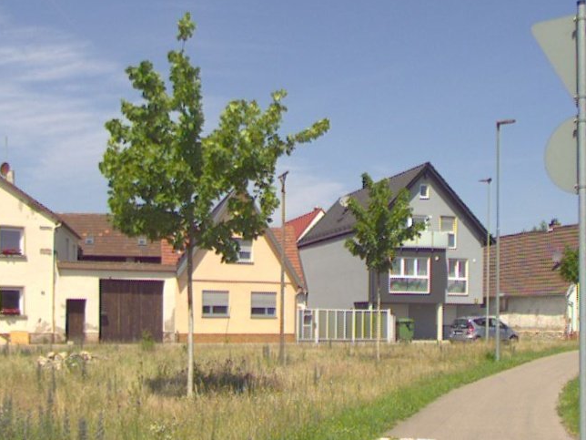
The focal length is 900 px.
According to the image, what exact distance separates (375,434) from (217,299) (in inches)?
1331

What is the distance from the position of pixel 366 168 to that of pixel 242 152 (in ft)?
46.4

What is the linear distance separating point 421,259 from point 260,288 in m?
13.9

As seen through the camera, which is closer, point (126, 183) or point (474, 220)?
point (126, 183)

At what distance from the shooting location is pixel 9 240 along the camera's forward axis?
45662 millimetres

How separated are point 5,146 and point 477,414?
109 ft

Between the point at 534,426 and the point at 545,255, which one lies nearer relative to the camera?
the point at 534,426

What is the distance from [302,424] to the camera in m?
12.1

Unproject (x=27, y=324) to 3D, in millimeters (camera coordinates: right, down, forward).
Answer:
(-12386, 4628, 41026)

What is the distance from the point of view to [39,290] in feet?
136

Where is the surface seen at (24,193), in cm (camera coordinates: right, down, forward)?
(-1250, -121, 4143)

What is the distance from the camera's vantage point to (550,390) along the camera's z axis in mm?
20658

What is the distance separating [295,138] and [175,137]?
2116mm

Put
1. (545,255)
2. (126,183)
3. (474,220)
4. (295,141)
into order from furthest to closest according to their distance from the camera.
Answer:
(545,255) > (474,220) > (295,141) > (126,183)

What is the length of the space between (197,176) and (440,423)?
5659 millimetres

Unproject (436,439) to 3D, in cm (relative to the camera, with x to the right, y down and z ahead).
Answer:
(200, 296, 1263)

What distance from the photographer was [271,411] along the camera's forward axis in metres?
11.9

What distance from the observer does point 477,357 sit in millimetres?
29363

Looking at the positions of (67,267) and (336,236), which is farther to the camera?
(336,236)

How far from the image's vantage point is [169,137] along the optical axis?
612 inches

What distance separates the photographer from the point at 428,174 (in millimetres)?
58905

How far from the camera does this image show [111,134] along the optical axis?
587 inches

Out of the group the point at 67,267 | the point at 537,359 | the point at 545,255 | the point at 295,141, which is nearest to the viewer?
the point at 295,141
